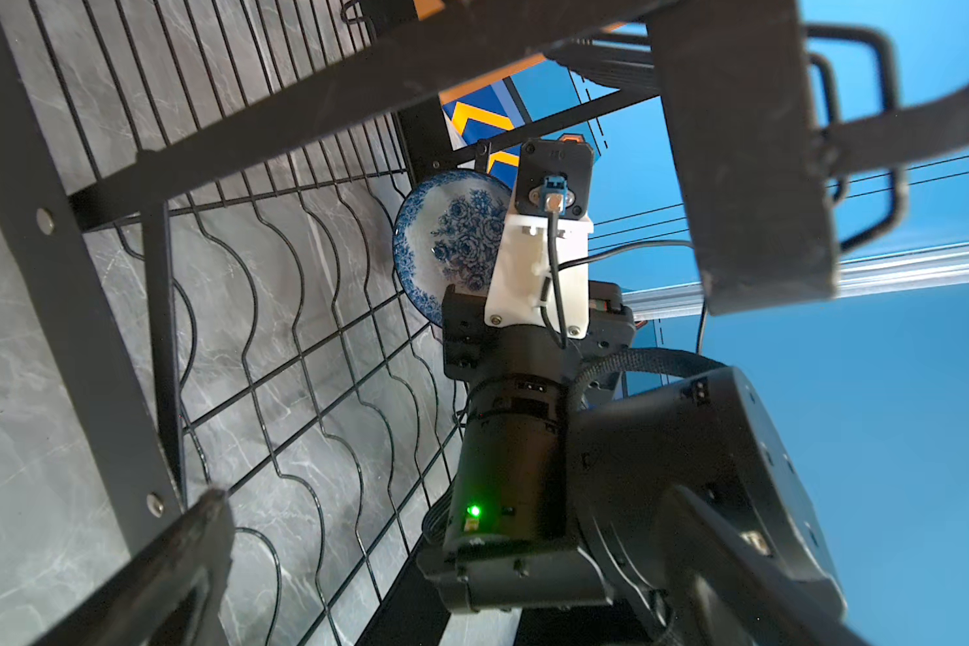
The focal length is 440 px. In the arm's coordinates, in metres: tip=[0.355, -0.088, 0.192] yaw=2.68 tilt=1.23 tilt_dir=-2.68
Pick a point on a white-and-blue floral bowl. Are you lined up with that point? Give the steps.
White-and-blue floral bowl: at (441, 230)
Where the gripper would land, going straight down: (63, 489)
Offset right in the picture ≈ 0.192 m
Offset up in the picture ≈ 0.171 m
Picture right, in the arm's axes = (cos(yaw), sin(yaw)) = (cos(2.68), sin(2.68)) = (-0.895, 0.445)
Picture up, in the arm's axes = (-sin(yaw), cos(yaw)) = (-0.445, -0.895)
Move = offset right · picture right + offset up · picture up = 0.192 · (-0.895, 0.445) + 0.171 · (-0.445, -0.895) = (-0.248, -0.068) m
Target = tip + move = (0.355, -0.088) + (-0.248, -0.068) = (0.107, -0.156) m
Distance to move = √((-0.248)² + (-0.068)²) = 0.257 m
Lined up (within 0.02 m)? 0.257 ≥ 0.02, so no
